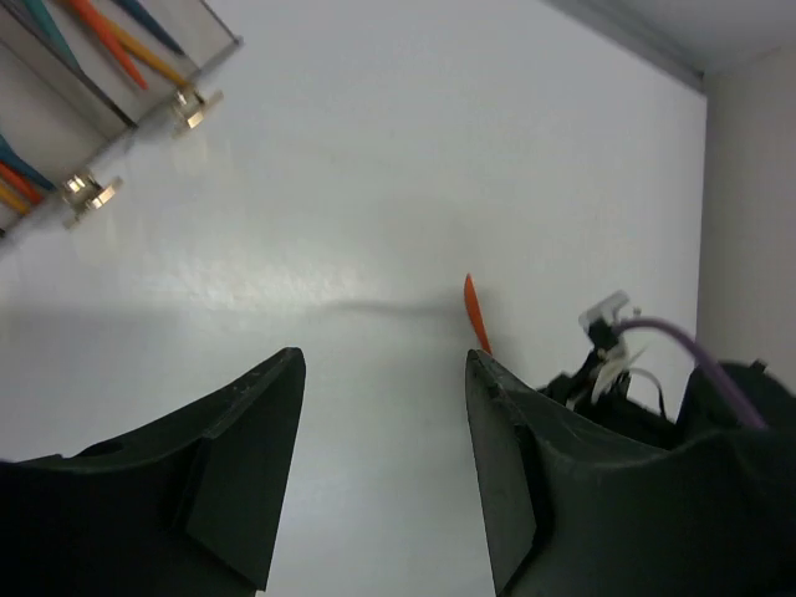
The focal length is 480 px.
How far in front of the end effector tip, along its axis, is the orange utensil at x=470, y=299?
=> 0.208 m
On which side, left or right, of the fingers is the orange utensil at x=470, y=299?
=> Right
